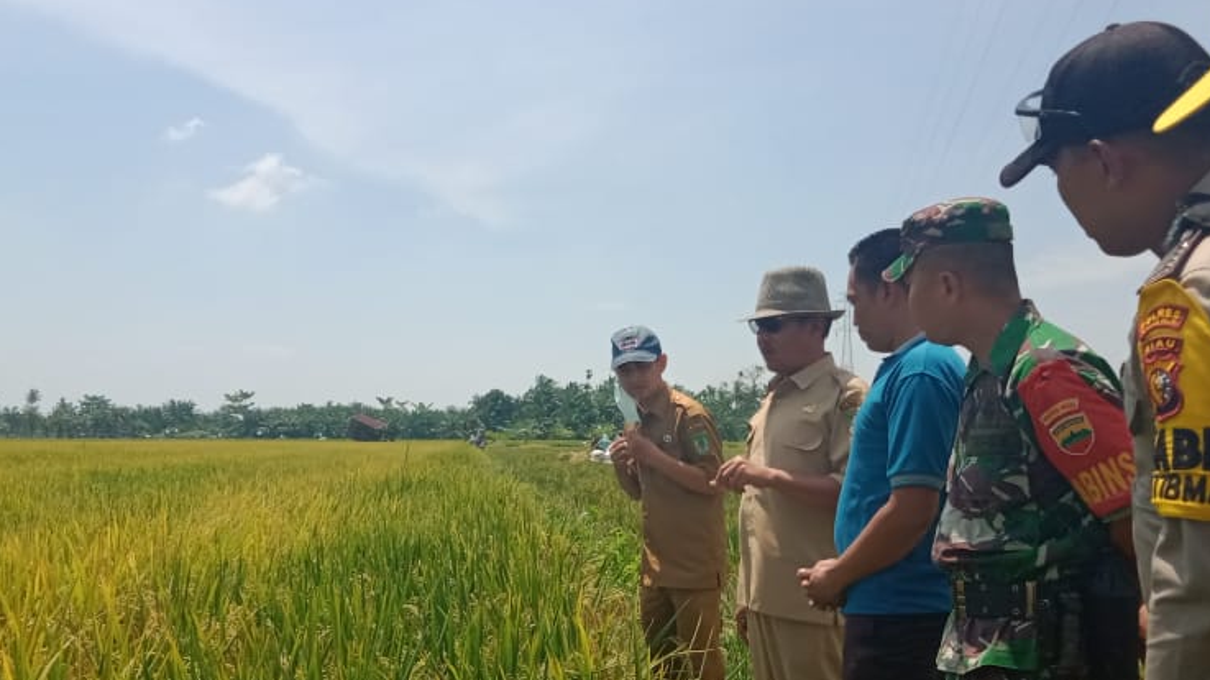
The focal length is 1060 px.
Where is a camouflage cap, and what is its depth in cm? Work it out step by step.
Pixel: (948, 229)
Edges: (882, 270), (1007, 207)
Size in pixels = sqrt((1007 - 882)**2 + (270 - 207)**2) = 140 px
Physical size ~ 24.5 cm
Distance = focal length * physical size / size in pixels = 1060 * 24.5 / 140 = 185.5 cm
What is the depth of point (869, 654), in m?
2.19
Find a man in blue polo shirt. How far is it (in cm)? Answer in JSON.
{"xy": [900, 626], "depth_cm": 216.5}
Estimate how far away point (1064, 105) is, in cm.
150.3
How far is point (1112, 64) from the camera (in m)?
1.47
